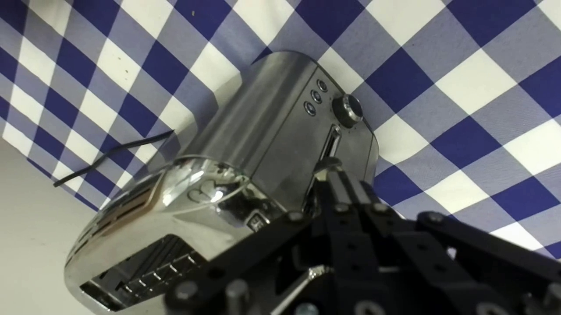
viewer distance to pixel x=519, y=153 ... 29.4 cm
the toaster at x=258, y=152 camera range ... 18.9 cm
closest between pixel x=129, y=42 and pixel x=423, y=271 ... pixel x=423, y=271
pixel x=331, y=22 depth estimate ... 27.9 cm
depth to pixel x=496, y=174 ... 31.1 cm
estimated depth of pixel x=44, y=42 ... 37.4 cm
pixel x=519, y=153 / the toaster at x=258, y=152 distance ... 25.3 cm
